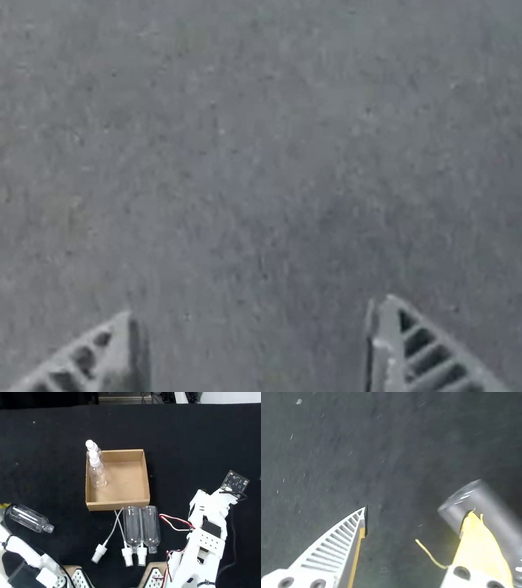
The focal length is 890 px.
**Quick one: pixel (264, 29) or pixel (253, 333), which is farther out from the camera?**
pixel (264, 29)

**Judging from the image, how far is pixel (393, 207) from pixel (253, 333)?**
1.6 inches

**If I'm looking through this camera, how far away is pixel (491, 158)?**
7.9 inches

**How far does pixel (7, 121) lie from the point of view of this shot?**
8.5 inches

